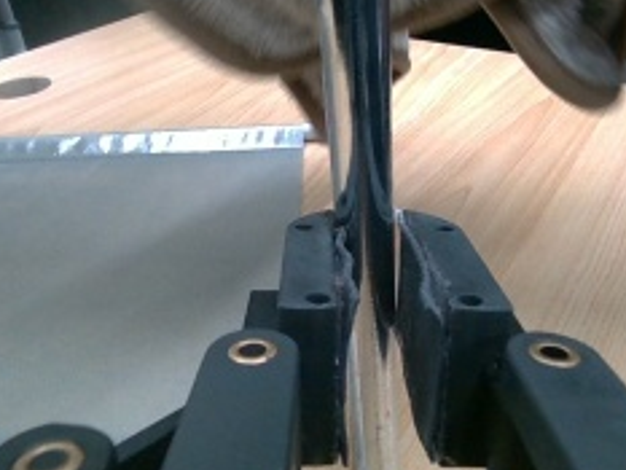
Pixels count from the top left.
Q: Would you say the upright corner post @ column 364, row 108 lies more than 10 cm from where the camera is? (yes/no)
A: no
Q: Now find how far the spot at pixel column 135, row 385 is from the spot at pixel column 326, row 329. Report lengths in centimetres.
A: 16 cm
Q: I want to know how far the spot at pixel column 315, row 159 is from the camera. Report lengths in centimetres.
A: 35 cm
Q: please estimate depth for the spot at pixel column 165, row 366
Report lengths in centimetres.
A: 22 cm
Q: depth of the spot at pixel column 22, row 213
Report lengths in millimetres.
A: 318 mm
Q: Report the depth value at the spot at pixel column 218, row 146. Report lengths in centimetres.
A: 37 cm
